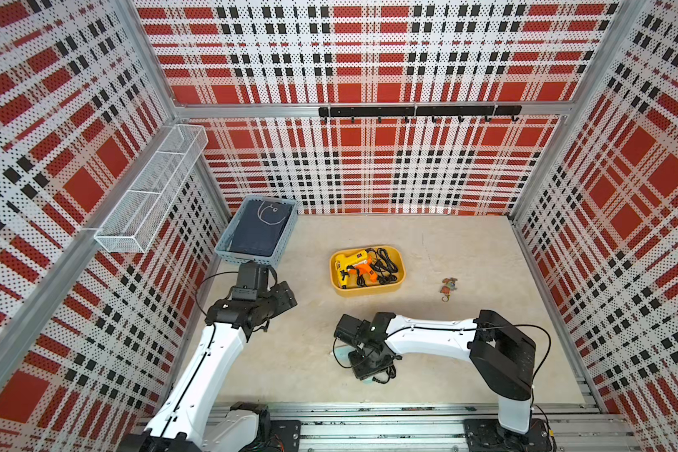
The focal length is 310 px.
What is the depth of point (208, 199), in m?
1.148
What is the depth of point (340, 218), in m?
1.278
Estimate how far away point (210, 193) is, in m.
1.132
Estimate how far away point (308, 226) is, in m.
1.233
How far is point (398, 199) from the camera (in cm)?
126.0
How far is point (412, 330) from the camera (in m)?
0.570
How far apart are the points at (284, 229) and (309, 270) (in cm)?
17.4
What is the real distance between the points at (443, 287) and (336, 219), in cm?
51.1
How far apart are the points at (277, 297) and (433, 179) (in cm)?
75.6
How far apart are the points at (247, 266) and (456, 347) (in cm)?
41.8
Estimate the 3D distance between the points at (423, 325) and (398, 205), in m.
0.776
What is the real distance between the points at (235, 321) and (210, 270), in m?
0.698
